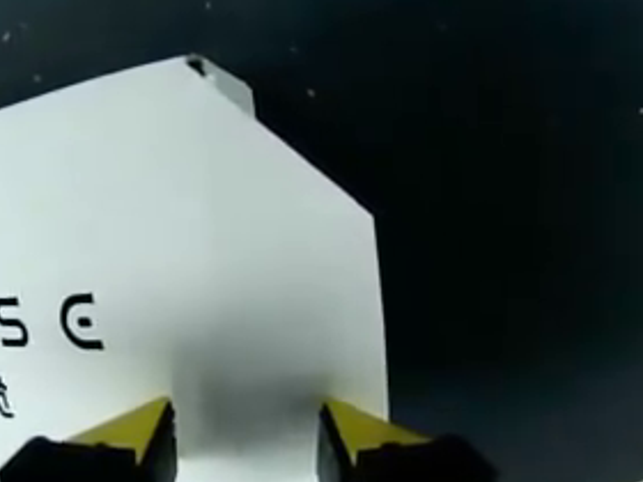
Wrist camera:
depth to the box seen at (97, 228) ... 112 mm
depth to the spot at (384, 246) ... 148 mm
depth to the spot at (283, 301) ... 113 mm
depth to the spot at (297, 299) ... 113 mm
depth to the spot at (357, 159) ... 143 mm
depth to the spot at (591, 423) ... 155 mm
